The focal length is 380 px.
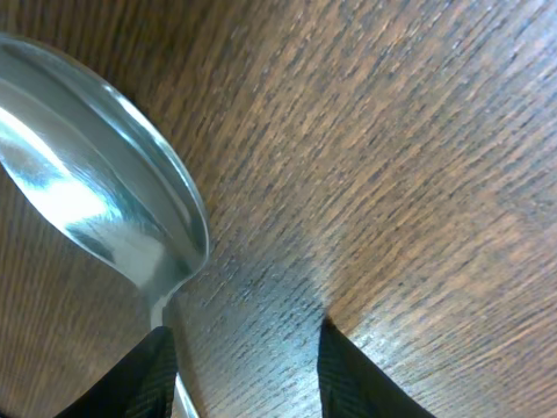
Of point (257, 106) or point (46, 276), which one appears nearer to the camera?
point (257, 106)

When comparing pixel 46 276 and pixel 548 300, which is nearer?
pixel 548 300

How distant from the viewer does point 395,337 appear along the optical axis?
0.093 metres

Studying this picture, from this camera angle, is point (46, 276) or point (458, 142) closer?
point (458, 142)

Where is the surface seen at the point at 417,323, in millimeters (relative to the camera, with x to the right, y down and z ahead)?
(31, 26, 89)

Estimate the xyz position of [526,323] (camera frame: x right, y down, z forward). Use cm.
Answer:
(5.2, 2.4, 8.4)

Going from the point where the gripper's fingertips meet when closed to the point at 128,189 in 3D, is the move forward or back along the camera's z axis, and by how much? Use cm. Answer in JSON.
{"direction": "back", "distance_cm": 2.0}

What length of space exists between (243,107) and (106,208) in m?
0.037

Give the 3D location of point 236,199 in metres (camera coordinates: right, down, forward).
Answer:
(-0.009, -0.002, 0.082)

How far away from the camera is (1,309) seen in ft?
0.405

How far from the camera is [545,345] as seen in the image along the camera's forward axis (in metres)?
0.086

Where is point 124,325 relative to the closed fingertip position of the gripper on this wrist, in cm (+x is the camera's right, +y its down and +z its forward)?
(-3.9, 0.2, 1.8)

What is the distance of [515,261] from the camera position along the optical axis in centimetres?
7.7

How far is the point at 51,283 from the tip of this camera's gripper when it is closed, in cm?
6.4

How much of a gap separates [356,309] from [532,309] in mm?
35

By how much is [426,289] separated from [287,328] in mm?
35

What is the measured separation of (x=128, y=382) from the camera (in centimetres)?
6.3

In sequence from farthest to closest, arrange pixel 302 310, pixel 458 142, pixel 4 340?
pixel 4 340 > pixel 302 310 > pixel 458 142

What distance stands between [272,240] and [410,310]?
0.114 feet

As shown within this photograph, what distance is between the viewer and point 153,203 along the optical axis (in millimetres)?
77

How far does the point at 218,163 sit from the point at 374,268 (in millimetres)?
40

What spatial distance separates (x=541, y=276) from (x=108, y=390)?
0.083m

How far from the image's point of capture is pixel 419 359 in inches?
3.73

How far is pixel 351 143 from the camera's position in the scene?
0.233 ft

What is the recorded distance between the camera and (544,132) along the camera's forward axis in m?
0.064

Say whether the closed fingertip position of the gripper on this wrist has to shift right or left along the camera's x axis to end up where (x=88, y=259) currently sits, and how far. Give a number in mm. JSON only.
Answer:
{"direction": "left", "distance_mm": 44}

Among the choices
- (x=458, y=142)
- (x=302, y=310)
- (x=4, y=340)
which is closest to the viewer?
(x=458, y=142)
